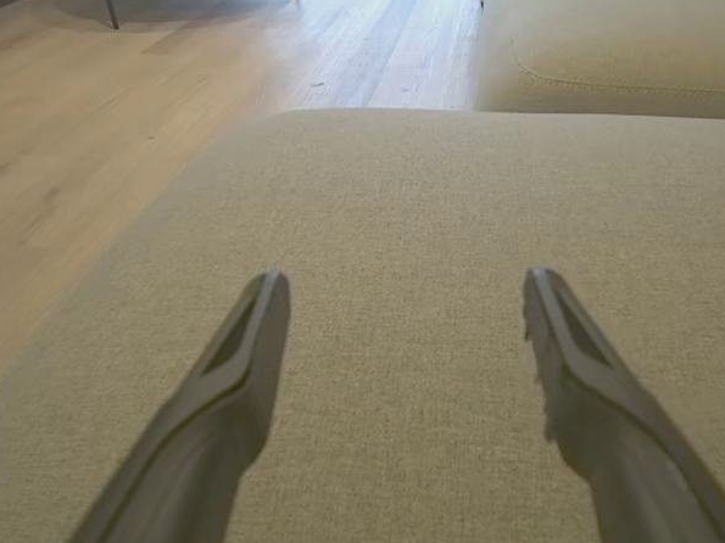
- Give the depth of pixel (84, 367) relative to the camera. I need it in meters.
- 0.28 m.
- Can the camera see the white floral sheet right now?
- No.
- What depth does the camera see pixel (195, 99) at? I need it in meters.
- 1.46 m.
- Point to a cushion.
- (679, 10)
